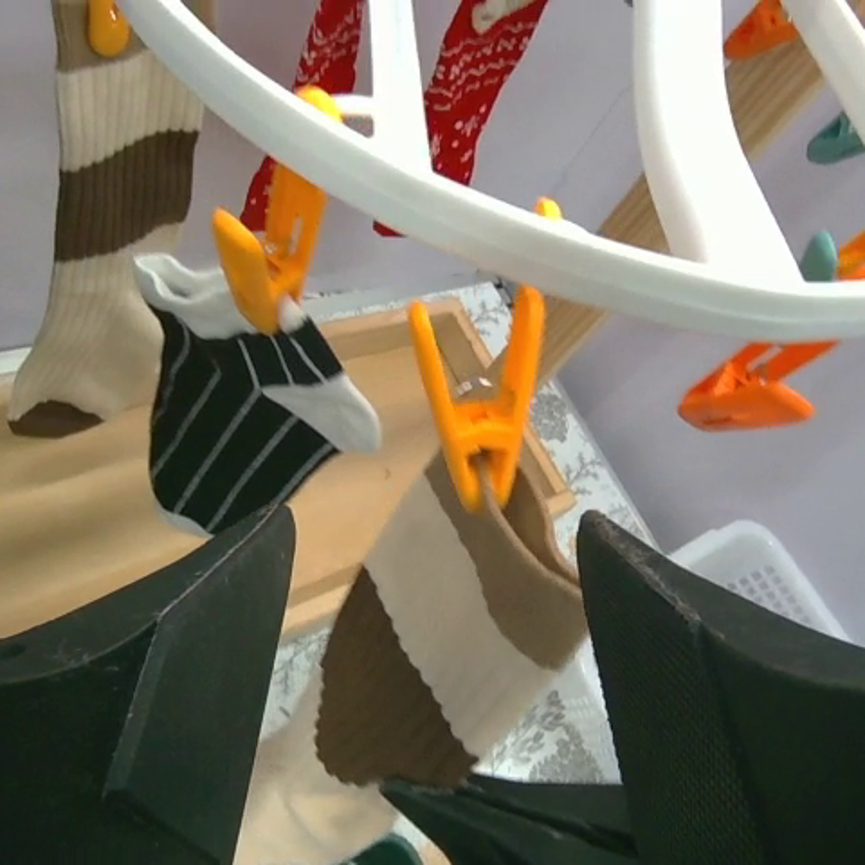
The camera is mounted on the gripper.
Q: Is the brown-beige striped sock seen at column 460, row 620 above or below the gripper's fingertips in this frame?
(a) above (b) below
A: (b)
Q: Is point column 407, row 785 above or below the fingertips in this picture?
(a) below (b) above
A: (a)
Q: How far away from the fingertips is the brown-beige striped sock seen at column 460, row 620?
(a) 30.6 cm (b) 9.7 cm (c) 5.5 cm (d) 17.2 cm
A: (c)
